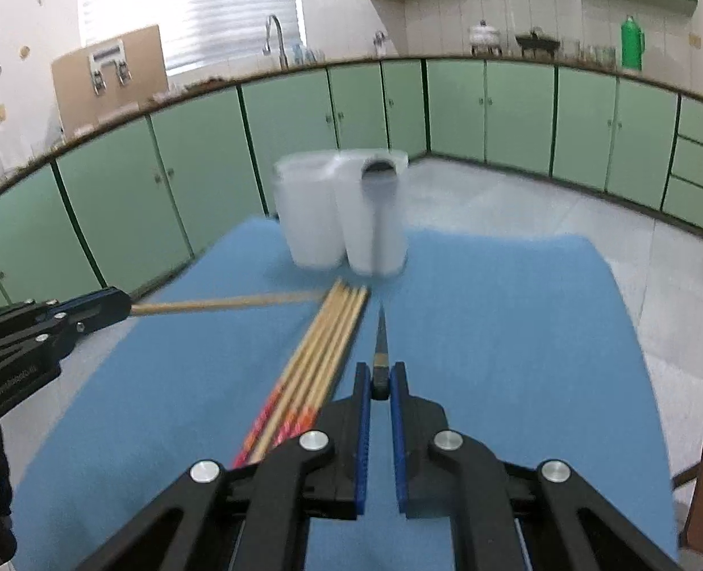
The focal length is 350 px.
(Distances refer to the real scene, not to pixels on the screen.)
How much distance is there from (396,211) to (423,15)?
293.0 cm

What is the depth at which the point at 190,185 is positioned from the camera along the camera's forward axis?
137.0 cm

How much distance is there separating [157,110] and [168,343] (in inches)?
49.13

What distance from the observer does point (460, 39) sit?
7.036 feet

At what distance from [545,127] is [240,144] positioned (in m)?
1.675

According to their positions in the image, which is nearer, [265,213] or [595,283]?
[595,283]

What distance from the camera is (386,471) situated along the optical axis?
8.40 inches

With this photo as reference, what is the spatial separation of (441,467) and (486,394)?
0.663 ft

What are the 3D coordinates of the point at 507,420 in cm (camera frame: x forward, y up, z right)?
(22.6, -10.1, 11.4)

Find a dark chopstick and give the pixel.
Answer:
[382, 340]

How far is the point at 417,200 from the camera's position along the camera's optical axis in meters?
1.786

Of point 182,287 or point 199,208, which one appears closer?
point 182,287

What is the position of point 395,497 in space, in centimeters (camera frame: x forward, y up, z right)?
(19.6, -13.8, 2.6)

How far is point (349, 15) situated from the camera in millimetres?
2038

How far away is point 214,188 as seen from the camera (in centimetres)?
146.1

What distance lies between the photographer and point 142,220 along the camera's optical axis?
4.172 ft

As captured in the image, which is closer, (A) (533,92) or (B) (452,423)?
(B) (452,423)

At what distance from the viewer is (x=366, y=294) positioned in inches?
14.47
